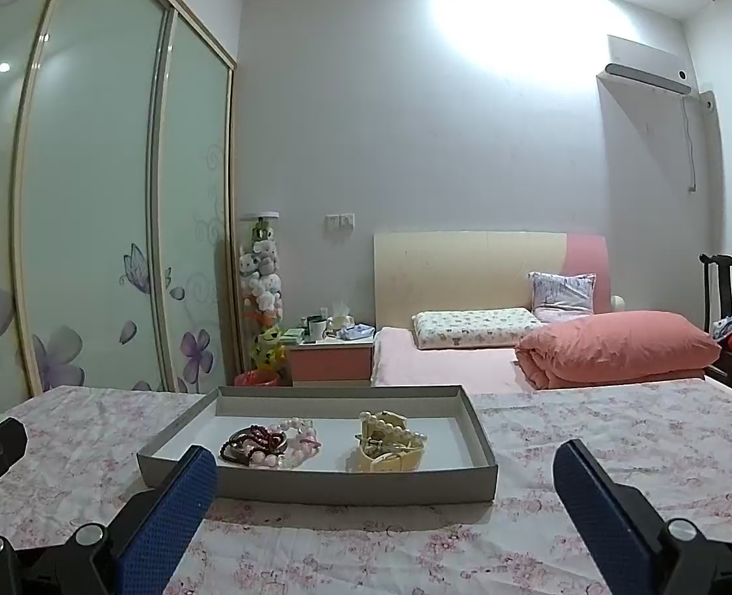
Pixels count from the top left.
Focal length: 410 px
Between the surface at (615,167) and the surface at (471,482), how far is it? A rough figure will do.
9 ft.
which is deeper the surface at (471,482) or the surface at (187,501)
The surface at (471,482).
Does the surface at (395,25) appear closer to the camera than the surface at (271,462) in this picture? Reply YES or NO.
NO.
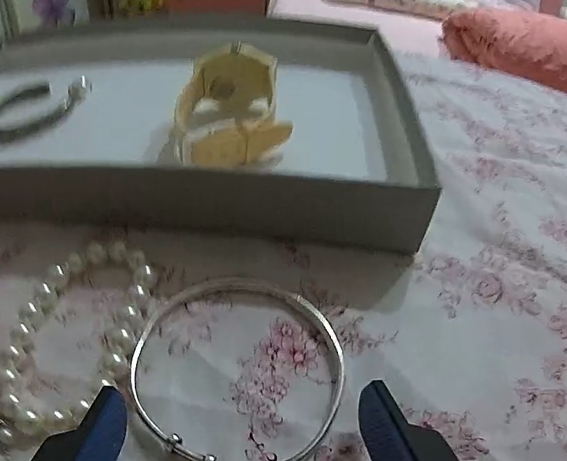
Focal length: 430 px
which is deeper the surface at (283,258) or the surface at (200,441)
The surface at (283,258).
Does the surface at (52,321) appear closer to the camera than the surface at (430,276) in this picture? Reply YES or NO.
YES.
